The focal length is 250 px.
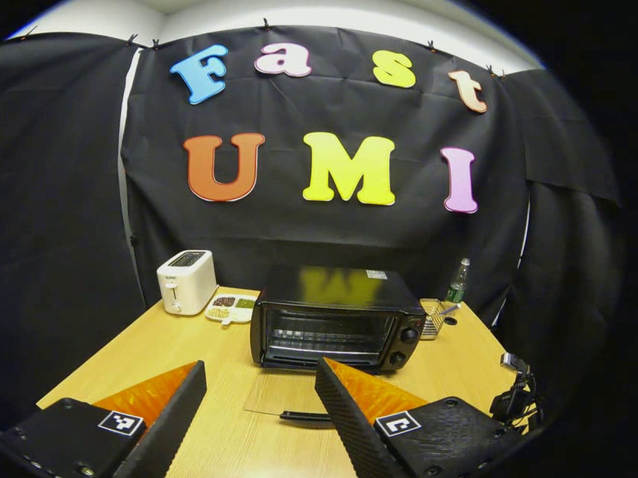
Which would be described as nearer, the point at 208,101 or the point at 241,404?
the point at 241,404

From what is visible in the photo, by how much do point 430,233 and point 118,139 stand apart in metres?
1.197

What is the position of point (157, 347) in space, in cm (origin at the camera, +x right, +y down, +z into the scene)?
(-34.5, 27.1, 40.9)

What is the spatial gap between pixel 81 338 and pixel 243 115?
3.481ft

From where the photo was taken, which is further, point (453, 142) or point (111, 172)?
point (453, 142)

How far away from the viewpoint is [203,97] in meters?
0.702

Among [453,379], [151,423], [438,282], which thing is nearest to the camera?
[151,423]

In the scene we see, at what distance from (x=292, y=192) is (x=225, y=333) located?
1.785ft

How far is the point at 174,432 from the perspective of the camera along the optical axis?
0.059 meters

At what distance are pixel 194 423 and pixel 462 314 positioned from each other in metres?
0.782

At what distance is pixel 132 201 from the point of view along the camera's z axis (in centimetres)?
70.0

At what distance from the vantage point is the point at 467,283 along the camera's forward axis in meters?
0.877

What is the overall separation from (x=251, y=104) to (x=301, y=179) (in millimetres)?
369

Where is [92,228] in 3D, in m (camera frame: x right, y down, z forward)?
(-0.710, -0.062, 0.546)

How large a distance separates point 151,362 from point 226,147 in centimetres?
77.1

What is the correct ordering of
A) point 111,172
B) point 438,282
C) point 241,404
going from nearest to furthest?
point 241,404, point 111,172, point 438,282

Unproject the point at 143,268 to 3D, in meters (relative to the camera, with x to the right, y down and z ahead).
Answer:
(-0.671, 0.119, 0.772)

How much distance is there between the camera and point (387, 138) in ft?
2.614

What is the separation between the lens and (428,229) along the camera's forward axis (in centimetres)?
84.2

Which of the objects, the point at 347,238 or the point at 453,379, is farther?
the point at 347,238

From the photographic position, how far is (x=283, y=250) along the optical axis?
32.82 inches

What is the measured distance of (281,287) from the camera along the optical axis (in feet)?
1.494

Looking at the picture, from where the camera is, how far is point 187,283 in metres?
0.542
